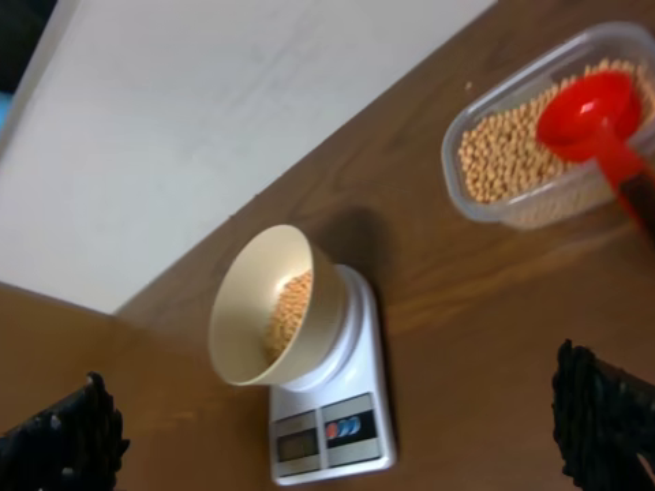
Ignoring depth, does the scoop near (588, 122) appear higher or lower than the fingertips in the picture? Higher.
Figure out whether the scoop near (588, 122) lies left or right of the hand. Right.
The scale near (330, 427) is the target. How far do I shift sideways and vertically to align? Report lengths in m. Right by 0.010 m, down by 0.264 m.
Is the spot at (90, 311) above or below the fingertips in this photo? Above.
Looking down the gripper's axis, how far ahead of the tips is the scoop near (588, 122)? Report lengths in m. 0.250 m.
